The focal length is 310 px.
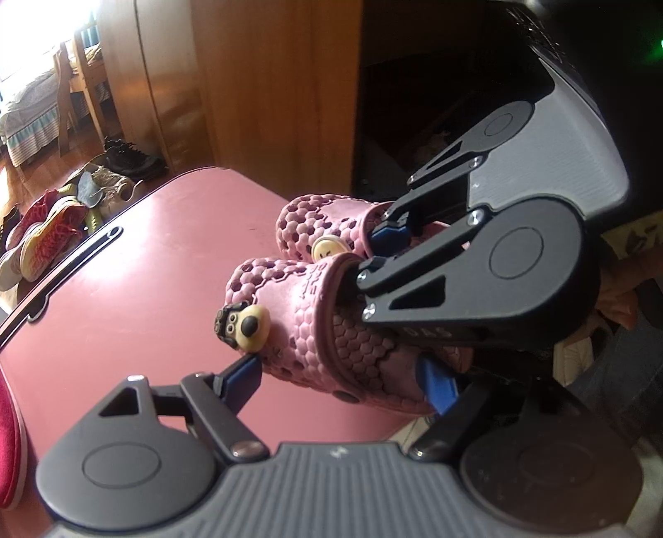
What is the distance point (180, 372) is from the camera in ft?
0.649

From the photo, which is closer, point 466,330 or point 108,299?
point 466,330

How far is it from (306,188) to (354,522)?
14.09 inches

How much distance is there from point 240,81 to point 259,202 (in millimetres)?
153

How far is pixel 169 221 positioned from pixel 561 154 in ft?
1.116

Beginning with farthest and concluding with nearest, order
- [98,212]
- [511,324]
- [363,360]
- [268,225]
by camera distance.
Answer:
1. [98,212]
2. [268,225]
3. [363,360]
4. [511,324]

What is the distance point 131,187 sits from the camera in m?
0.623

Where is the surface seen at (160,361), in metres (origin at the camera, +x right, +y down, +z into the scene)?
(-0.136, 0.058, 0.201)

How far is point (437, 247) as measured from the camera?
0.341 feet

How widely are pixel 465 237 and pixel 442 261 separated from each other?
13 mm

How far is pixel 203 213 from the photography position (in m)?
0.301

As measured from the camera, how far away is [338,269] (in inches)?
5.50

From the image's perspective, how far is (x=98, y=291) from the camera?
0.238 m

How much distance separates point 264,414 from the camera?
0.184 m

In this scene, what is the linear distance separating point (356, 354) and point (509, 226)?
87 millimetres

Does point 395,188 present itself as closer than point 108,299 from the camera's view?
No

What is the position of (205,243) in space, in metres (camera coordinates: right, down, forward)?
(-0.128, -0.040, 0.275)

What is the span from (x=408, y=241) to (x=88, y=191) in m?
0.913

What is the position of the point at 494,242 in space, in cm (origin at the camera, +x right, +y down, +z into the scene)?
(4.5, -1.2, 8.0)

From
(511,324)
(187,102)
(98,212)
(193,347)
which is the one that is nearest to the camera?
(511,324)

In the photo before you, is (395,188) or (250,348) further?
(395,188)

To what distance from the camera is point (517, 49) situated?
0.622 metres

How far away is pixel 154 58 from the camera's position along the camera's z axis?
14.68 inches
